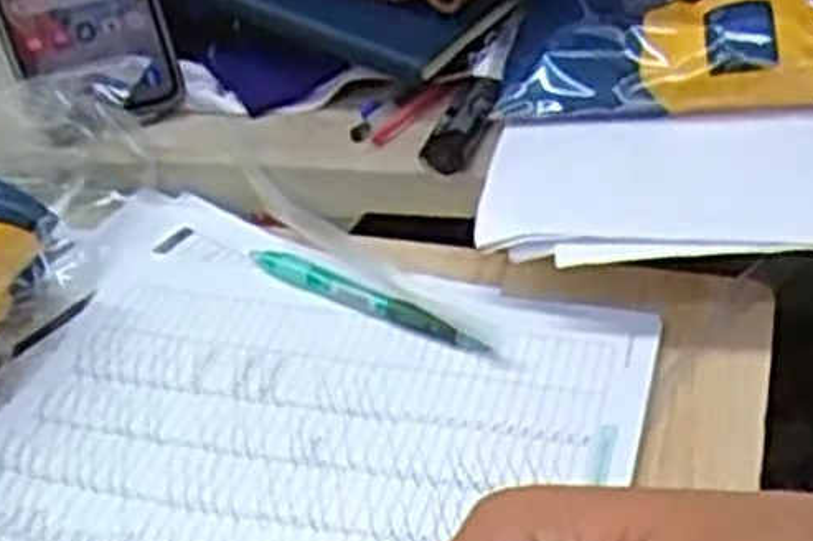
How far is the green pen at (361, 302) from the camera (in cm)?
58.1
